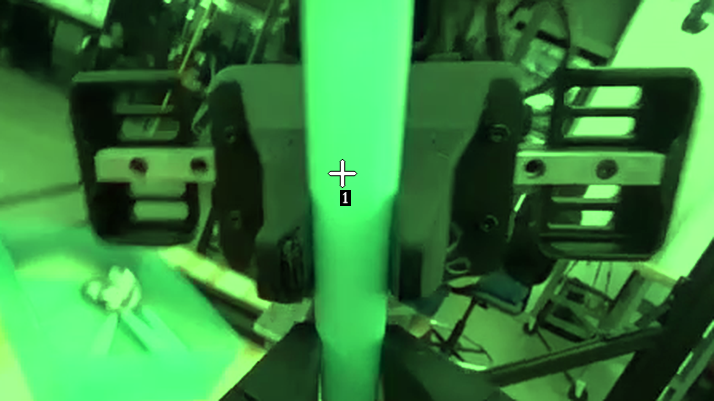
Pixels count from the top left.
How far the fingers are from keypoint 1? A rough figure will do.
4 cm

